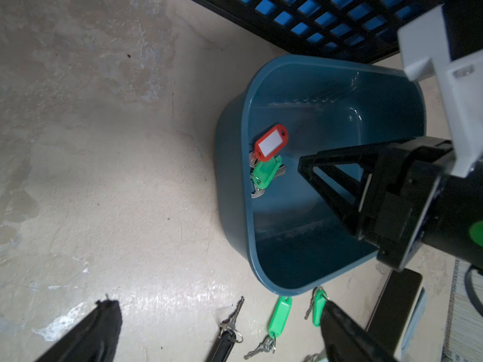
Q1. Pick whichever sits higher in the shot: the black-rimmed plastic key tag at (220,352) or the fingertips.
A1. the fingertips

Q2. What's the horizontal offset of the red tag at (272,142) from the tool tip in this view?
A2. 51 millimetres to the right

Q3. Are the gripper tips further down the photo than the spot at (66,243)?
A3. yes

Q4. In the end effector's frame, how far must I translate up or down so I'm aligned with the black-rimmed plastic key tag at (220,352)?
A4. 146 millimetres down

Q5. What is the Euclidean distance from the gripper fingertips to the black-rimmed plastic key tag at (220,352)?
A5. 158 millimetres

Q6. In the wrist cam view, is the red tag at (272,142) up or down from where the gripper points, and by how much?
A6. 29 millimetres up

